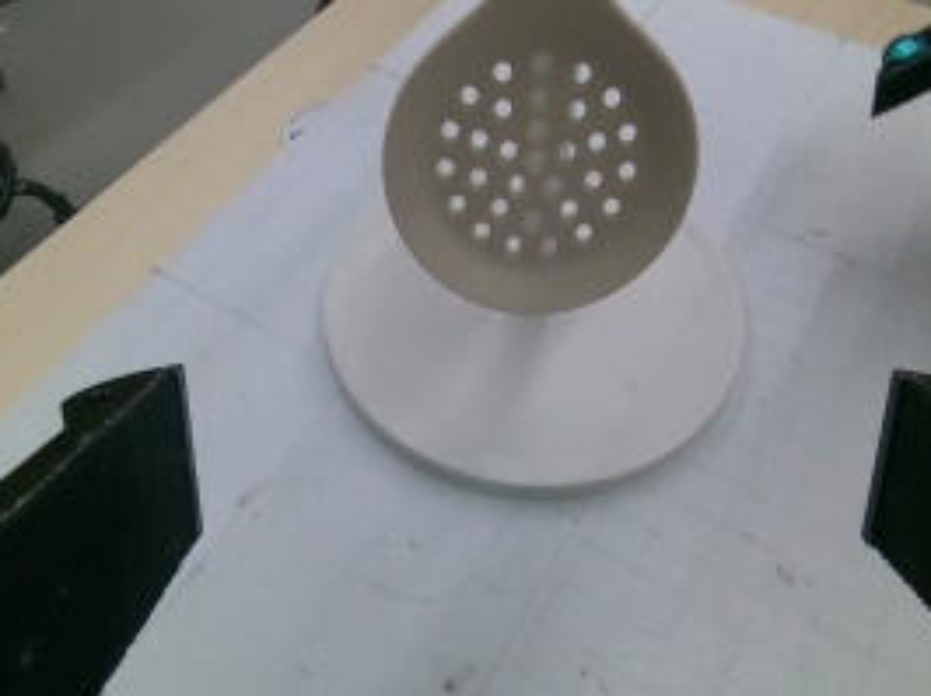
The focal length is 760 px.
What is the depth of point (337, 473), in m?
0.341
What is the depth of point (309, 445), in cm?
34.9
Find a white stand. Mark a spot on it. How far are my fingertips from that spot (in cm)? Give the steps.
Where the fingertips would meet: at (524, 406), depth ≈ 11.2 cm
White stand: at (540, 407), depth ≈ 34.6 cm
Ahead = object depth - fingertip depth = 34.6 - 11.2 = 23.4 cm
Right of the fingertips ≈ 3.0 cm
Down from the fingertips ≈ 1.4 cm
Total distance = √(ahead² + right² + down²) = √(23.4² + 3.0² + 1.4²) = 23.6 cm
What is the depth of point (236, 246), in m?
0.416
